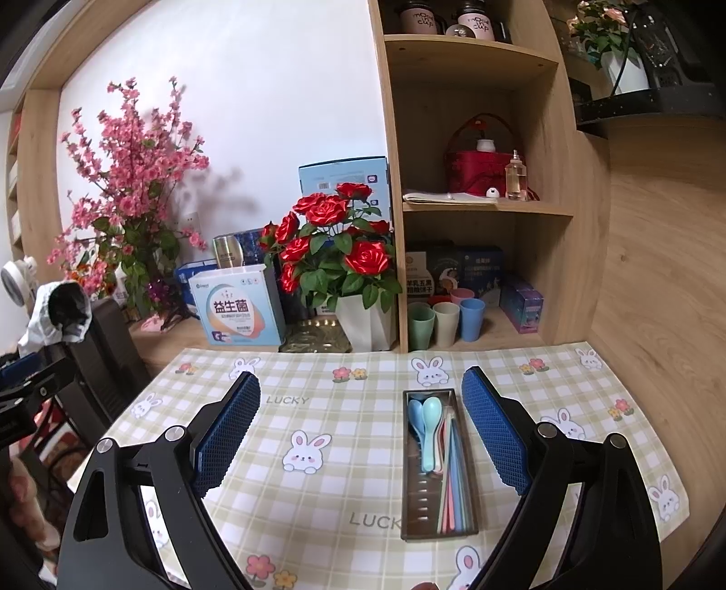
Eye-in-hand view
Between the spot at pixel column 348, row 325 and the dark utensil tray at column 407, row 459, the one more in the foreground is the dark utensil tray at column 407, row 459.
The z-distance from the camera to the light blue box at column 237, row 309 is 30.2 in.
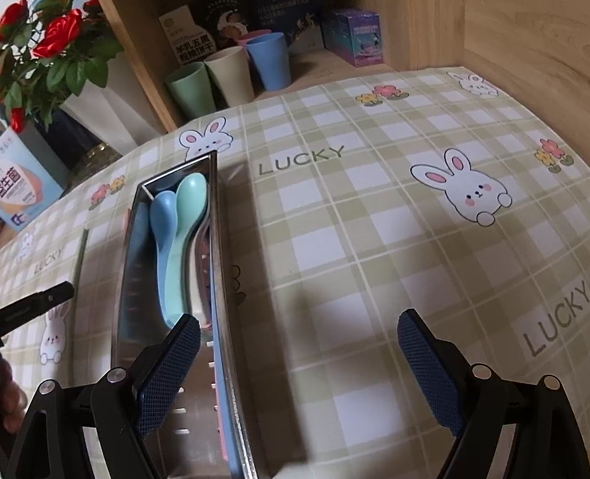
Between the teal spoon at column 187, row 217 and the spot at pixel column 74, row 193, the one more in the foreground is the teal spoon at column 187, row 217.
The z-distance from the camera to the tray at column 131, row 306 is 7.2 in.
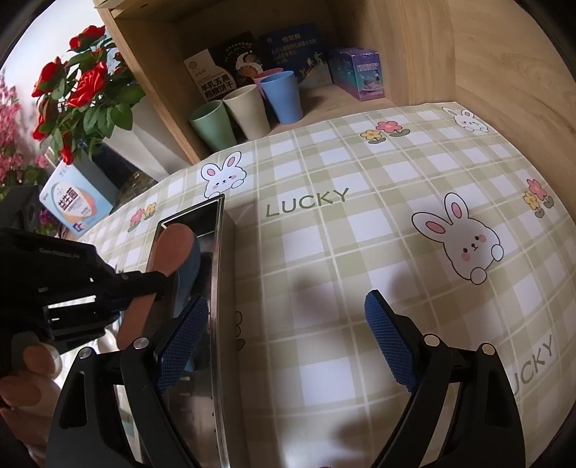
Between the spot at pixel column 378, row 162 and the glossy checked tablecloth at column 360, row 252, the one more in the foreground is the glossy checked tablecloth at column 360, row 252.
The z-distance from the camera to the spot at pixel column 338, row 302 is 6.4 in.
